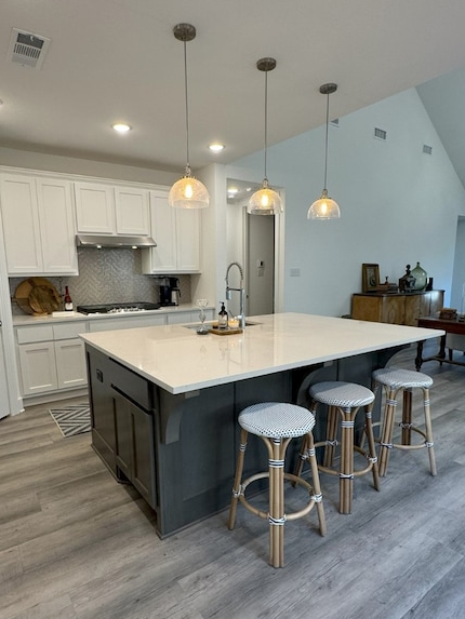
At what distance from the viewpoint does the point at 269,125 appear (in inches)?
137

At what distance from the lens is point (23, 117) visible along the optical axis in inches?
122

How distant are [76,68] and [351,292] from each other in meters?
5.00

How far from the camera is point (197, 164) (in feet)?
14.9

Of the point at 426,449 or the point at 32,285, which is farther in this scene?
the point at 32,285

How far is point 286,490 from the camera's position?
7.17 feet

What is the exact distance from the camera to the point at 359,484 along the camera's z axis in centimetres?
230

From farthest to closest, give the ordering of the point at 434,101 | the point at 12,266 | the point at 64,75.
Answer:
the point at 434,101 > the point at 12,266 > the point at 64,75

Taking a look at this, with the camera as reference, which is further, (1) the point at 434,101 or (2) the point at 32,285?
(1) the point at 434,101

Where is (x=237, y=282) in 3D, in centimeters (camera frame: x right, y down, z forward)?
(6, -44, 649)

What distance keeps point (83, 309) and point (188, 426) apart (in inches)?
108

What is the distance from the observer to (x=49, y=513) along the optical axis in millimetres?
1938

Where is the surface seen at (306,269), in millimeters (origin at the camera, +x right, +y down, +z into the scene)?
(1075, -557, 5499)

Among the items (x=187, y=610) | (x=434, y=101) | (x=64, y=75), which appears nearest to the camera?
(x=187, y=610)

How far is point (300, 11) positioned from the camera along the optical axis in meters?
1.98

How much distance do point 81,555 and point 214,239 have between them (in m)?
3.56

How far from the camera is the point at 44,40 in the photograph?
2.11 m

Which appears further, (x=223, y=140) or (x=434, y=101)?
(x=434, y=101)

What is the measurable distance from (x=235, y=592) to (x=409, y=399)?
5.93ft

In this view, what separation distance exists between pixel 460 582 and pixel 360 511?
54 centimetres

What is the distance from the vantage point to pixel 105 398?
91.8 inches

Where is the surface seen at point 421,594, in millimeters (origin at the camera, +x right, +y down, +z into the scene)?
(783, 1198, 1480)

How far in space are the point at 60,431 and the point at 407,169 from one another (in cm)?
699
